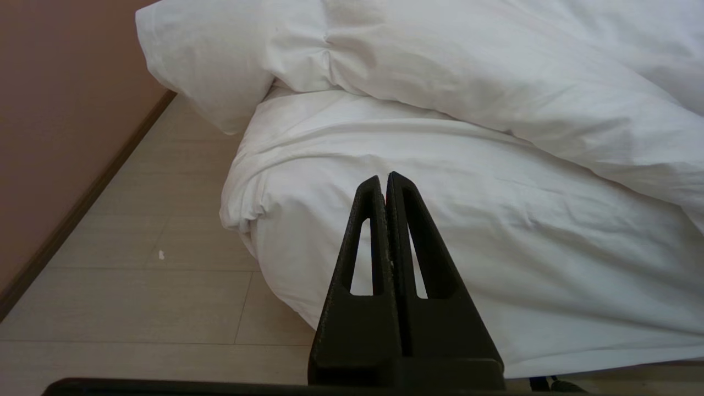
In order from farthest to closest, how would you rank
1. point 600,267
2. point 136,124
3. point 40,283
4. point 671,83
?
point 136,124, point 40,283, point 600,267, point 671,83

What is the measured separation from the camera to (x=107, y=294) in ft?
3.06

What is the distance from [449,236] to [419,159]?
0.09 m

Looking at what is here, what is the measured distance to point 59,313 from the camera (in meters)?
0.91

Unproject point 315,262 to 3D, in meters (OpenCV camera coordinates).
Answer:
(-0.041, 0.070, 0.418)

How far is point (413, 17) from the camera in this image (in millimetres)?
341

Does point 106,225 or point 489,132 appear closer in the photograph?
point 489,132

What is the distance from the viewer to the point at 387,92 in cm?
40.1

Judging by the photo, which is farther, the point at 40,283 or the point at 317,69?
the point at 40,283

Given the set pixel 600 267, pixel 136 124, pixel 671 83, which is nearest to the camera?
pixel 671 83

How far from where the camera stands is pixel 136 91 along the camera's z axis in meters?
1.37

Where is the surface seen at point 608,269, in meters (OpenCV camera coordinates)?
(0.284, 0.074, 0.392)

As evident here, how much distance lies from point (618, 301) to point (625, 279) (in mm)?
28

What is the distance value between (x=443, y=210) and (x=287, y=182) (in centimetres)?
16.4

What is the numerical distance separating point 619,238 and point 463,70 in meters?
0.24

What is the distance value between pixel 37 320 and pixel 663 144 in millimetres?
1248

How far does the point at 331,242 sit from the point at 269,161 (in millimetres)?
110

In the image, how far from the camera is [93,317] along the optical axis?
2.930ft

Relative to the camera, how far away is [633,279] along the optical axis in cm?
39.8

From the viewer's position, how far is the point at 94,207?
44.42 inches

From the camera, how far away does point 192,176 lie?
1.20m

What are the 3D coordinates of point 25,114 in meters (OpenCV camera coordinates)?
(-0.849, -0.228, 0.937)

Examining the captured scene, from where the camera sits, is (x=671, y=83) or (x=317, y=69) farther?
(x=317, y=69)
